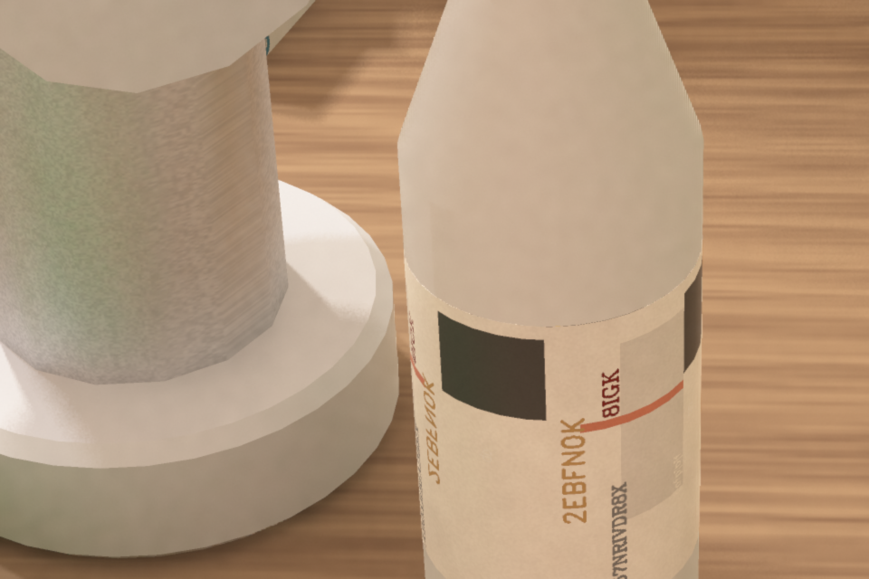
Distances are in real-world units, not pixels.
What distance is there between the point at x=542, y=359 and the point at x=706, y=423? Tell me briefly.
About 0.161 m.
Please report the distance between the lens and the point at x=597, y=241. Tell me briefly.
0.519 m or so.
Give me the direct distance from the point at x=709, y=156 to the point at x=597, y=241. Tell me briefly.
Just about 0.272 m.
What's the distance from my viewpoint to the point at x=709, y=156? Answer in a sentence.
It's about 0.785 m away.
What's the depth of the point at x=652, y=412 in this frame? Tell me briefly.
Close to 0.549 m.
